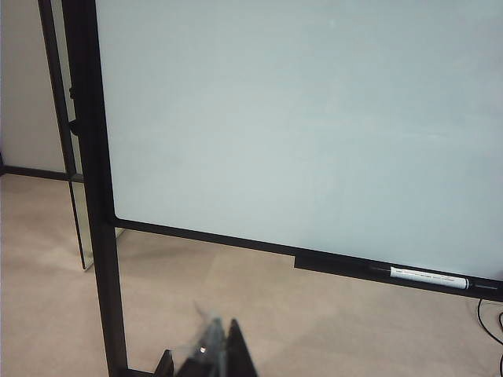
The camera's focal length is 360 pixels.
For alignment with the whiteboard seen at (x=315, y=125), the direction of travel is right.
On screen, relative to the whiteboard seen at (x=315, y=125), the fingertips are lower.
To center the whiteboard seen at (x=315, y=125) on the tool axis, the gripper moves 3.2in right and 2.9in down.
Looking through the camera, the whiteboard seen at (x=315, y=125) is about 18.5in away.
